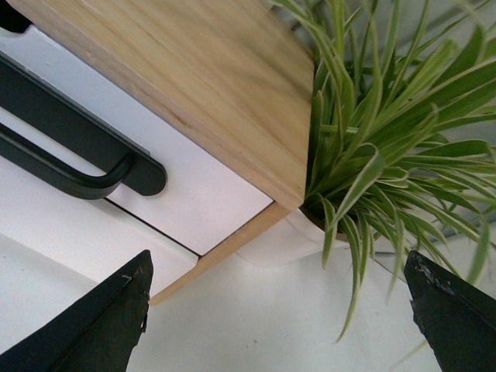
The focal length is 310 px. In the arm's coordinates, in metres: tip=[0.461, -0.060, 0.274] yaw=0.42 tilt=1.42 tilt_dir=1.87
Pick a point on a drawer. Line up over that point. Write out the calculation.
Drawer: pixel (205, 201)
Spot straight below the gripper: (236, 285)
Error right in the picture ≈ 0.000 m
Error up in the picture ≈ 0.072 m
Picture right, in the arm's axes = (cos(yaw), sin(yaw)) = (cos(0.42), sin(0.42)) = (0.913, 0.408)
Picture up, in the arm's axes = (-sin(yaw), cos(yaw)) = (-0.408, 0.913)
Move = error right × picture right + error up × picture up = 0.000 × (0.913, 0.408) + 0.072 × (-0.408, 0.913) = (-0.029, 0.066) m
Goal = tip + move = (0.461, -0.060) + (-0.029, 0.066) = (0.432, 0.006) m
Length of the move = √((-0.029)² + 0.066²) = 0.072 m
Already lined up (within 0.02 m)? 0.072 ≥ 0.02, so no
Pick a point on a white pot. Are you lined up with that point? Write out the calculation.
White pot: pixel (293, 239)
Spot straight below the gripper: (236, 285)
Error right in the picture ≈ 0.146 m
Error up in the picture ≈ 0.164 m
Picture right, in the arm's axes = (cos(yaw), sin(yaw)) = (cos(0.42), sin(0.42)) = (0.913, 0.408)
Picture up, in the arm's axes = (-sin(yaw), cos(yaw)) = (-0.408, 0.913)
Move = error right × picture right + error up × picture up = 0.146 × (0.913, 0.408) + 0.164 × (-0.408, 0.913) = (0.066, 0.209) m
Goal = tip + move = (0.461, -0.060) + (0.066, 0.209) = (0.527, 0.149) m
Length of the move = √(0.066² + 0.209²) = 0.219 m
Lined up (within 0.02 m)? 0.219 ≥ 0.02, so no
